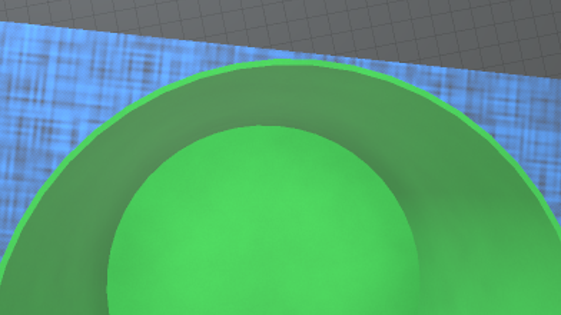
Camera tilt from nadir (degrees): 5
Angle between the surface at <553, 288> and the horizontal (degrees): 88
